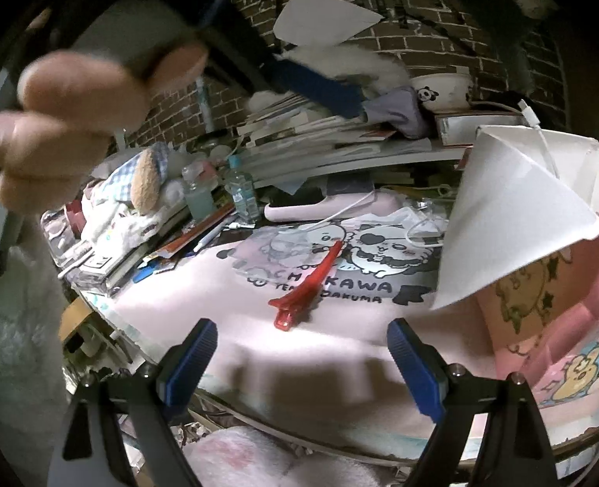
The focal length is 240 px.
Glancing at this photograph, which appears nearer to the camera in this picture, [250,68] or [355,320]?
[250,68]

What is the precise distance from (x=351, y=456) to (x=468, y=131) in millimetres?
374

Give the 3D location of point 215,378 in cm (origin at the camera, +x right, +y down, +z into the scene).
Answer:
(-6.5, 10.2, 15.3)

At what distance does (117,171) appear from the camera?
0.310 meters

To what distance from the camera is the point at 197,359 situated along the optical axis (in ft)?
0.286

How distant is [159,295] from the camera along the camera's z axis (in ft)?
0.856

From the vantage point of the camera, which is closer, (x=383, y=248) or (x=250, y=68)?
(x=250, y=68)

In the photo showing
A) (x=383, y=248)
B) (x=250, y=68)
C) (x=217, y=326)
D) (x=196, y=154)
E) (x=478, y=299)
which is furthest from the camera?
(x=196, y=154)

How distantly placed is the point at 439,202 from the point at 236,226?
0.313 meters

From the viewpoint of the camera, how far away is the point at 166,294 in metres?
0.259

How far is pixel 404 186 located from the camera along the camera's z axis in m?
0.357

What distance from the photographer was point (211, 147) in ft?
1.961

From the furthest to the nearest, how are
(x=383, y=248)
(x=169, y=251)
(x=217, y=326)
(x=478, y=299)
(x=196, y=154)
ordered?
1. (x=196, y=154)
2. (x=169, y=251)
3. (x=383, y=248)
4. (x=217, y=326)
5. (x=478, y=299)

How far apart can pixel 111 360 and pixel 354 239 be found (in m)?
1.642

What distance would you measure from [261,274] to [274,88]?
0.633 ft

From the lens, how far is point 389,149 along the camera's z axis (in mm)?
305

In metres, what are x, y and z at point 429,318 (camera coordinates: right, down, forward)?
(0.103, 0.059, 0.162)

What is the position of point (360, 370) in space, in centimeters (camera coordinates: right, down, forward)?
(4.1, 8.5, 14.1)

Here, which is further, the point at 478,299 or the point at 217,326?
the point at 217,326

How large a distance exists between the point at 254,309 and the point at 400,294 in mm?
133

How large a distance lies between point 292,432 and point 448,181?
1.324 ft

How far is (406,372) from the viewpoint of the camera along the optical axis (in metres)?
0.085

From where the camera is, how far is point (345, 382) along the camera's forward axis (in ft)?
0.447
